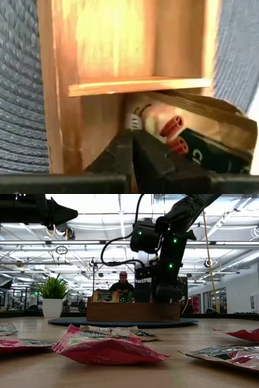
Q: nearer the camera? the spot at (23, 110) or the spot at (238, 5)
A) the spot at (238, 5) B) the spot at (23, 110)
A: B
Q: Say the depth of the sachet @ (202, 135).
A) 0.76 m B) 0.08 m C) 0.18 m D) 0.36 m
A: B
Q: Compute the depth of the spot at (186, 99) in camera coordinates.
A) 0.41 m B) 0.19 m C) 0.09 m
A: C
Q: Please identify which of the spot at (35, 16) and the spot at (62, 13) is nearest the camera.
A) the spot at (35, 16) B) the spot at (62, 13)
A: B
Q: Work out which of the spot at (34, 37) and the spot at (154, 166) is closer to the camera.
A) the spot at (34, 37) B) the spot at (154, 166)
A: B
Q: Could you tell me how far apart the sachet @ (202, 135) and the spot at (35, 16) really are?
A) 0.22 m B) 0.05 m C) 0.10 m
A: C
